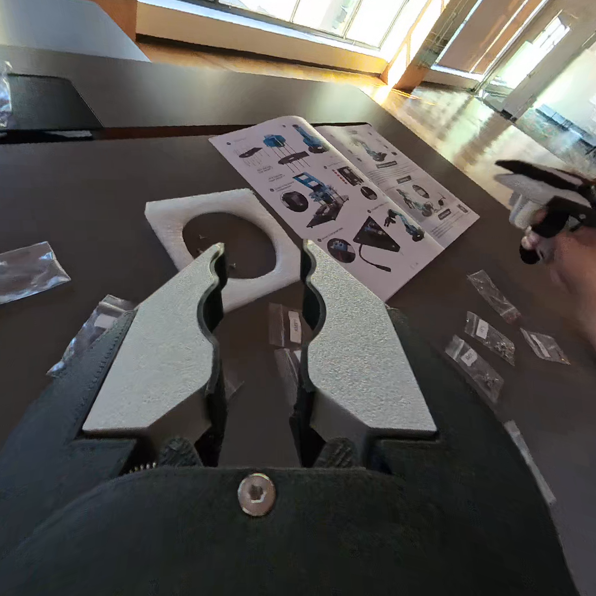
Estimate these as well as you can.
camera depth of pixel (547, 350) (cm) ... 43.3
pixel (309, 374) range from camera (cm) ... 7.7
pixel (132, 467) distance from lens (cm) ... 5.9
pixel (132, 467) ↔ pixel (233, 259) distance (cm) ... 23.5
far object pixel (555, 318) vs pixel (108, 86) ... pixel (555, 318)
